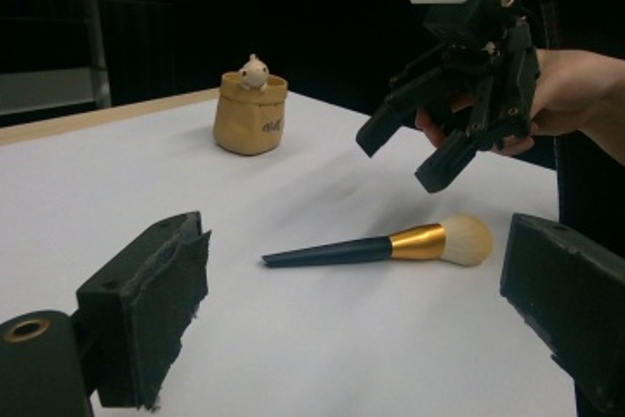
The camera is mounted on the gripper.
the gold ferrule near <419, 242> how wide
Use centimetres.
Roughly 2.6 cm.
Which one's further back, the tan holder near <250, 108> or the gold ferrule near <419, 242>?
Probably the tan holder.
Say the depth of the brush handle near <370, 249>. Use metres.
Depth: 0.289 m.
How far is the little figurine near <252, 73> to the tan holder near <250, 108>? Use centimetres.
About 3.8 cm, straight-line.
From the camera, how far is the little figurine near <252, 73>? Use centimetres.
37.9 cm from the camera.
